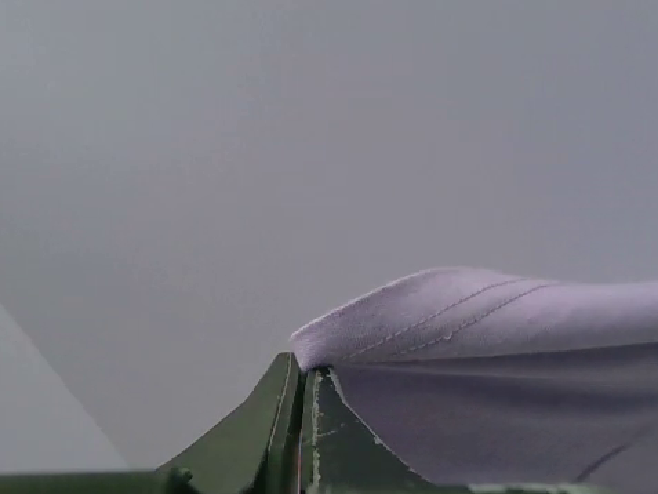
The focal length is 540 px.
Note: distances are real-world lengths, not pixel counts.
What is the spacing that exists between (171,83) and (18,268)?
0.811 feet

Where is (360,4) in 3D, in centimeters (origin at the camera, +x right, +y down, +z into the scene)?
(2.4, -18.5, 42.1)

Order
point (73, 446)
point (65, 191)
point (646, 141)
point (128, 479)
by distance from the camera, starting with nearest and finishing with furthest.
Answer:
point (128, 479)
point (646, 141)
point (65, 191)
point (73, 446)

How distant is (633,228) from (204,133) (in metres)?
0.394

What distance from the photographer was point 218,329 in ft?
1.792

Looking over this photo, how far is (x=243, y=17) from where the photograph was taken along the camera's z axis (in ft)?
1.411

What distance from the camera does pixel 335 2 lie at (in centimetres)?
42.1

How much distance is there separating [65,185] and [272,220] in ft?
0.625

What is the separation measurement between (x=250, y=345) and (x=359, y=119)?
0.254 meters

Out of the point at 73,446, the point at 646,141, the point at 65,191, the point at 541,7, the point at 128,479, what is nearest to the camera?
the point at 128,479

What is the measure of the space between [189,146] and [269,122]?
74 mm

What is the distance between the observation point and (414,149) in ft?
1.516

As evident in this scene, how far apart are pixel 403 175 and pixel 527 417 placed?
11.96 inches

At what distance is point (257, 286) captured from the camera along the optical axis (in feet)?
1.717

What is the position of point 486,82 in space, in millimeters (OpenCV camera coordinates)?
(126, -132, 436)

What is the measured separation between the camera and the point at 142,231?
1.658 feet

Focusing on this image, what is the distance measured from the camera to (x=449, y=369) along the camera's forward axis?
0.584ft

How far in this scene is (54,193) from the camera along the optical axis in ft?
1.628

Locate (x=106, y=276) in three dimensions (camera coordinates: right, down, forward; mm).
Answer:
(-218, 29, 527)

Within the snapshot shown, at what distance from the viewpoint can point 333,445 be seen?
3.28 inches

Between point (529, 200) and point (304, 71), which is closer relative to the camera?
point (304, 71)

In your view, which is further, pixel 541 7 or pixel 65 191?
pixel 65 191

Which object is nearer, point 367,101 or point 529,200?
point 367,101
